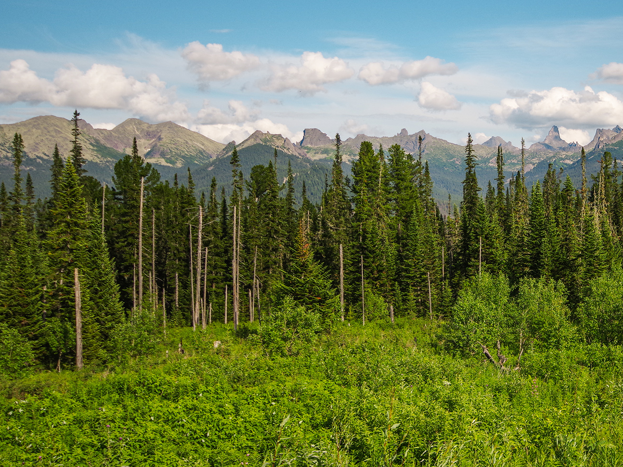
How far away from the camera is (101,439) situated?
10527 millimetres

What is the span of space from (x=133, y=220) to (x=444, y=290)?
41.9 metres

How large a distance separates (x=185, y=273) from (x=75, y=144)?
2196 cm

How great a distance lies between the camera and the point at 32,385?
17.8 metres

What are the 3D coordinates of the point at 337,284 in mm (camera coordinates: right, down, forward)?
(3551, 6829, 54667)

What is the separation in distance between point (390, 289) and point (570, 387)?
1312 inches

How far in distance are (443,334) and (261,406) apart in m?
22.0

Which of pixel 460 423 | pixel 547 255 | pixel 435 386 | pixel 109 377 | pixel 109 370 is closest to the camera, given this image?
pixel 460 423

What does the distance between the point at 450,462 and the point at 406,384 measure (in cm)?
940

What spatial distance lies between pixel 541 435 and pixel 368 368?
7.89 meters

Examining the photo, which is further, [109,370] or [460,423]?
[109,370]

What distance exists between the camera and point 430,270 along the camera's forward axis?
57387 mm

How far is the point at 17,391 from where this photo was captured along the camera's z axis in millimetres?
17106

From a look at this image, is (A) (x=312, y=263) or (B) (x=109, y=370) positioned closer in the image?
(B) (x=109, y=370)

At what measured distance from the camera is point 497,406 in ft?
44.7

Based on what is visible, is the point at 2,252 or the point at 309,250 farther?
the point at 2,252

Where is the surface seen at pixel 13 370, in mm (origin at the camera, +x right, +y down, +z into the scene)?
(-18754, 8673, 26968)

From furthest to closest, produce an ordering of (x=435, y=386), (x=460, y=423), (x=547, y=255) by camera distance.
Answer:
(x=547, y=255) → (x=435, y=386) → (x=460, y=423)

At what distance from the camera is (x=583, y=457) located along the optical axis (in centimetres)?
688

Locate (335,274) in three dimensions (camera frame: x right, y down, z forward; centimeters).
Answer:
(324, 551, 5487)

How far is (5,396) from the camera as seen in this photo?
15927mm

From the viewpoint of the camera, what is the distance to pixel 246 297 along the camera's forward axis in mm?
61534

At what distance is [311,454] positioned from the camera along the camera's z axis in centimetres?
604
